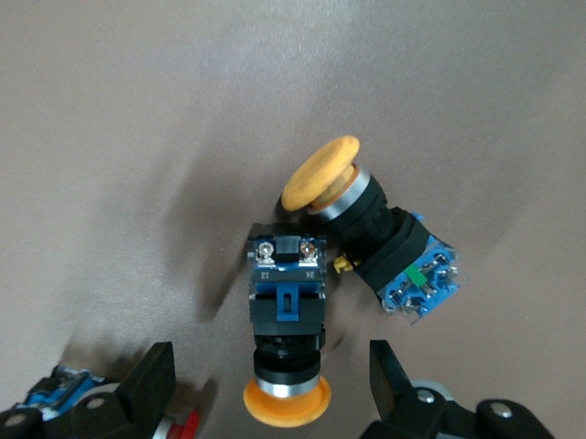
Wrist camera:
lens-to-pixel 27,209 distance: 15.8 cm
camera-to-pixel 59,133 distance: 15.0 cm
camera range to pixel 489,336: 18.6 cm
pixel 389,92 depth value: 15.2 cm
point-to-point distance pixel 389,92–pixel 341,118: 2.3 cm
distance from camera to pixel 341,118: 15.4 cm
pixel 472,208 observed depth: 16.7 cm
